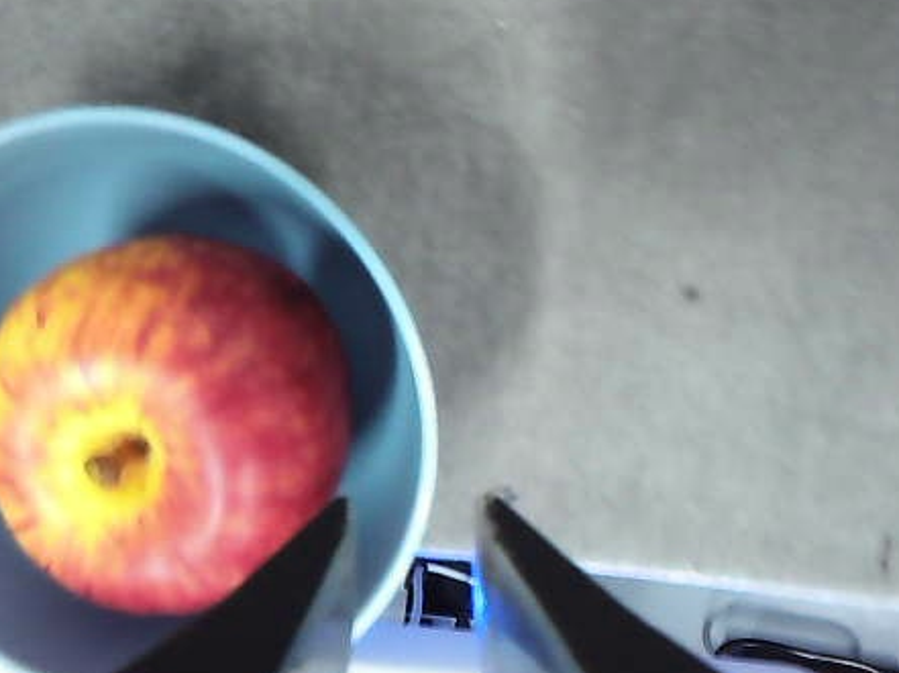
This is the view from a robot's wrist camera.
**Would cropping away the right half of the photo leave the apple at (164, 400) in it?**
yes

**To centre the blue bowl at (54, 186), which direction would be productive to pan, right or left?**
left

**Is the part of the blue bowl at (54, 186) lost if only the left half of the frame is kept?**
no

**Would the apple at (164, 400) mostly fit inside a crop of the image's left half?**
yes

